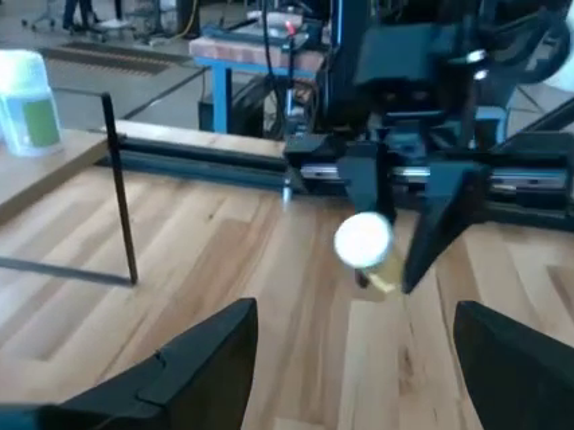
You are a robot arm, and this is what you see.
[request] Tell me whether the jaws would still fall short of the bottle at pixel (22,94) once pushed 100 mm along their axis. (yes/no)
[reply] Yes
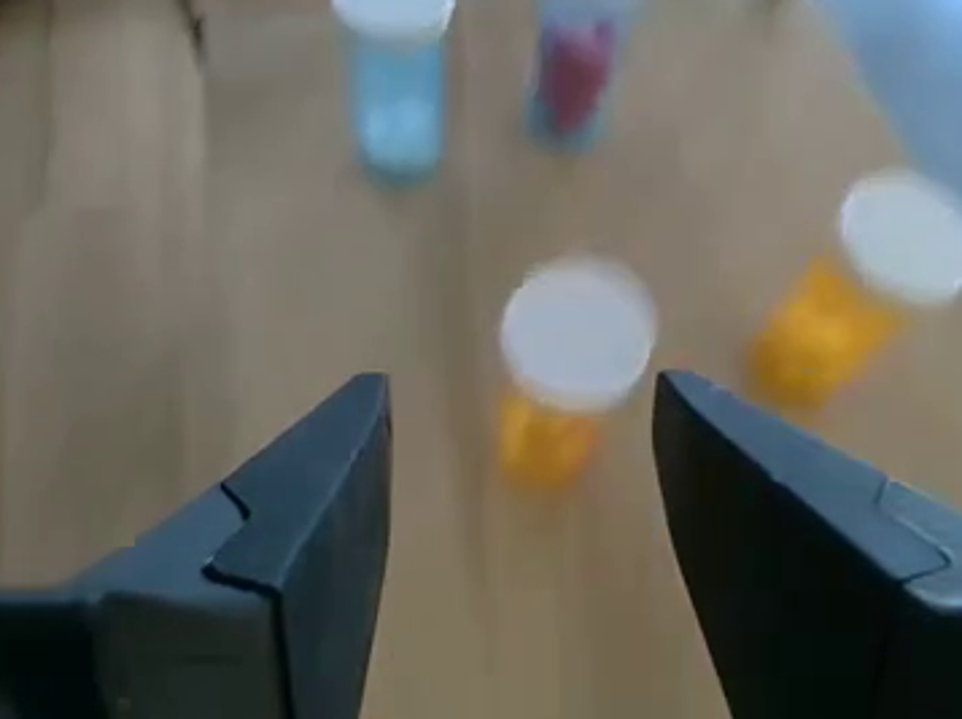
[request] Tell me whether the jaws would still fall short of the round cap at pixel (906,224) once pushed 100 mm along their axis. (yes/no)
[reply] No
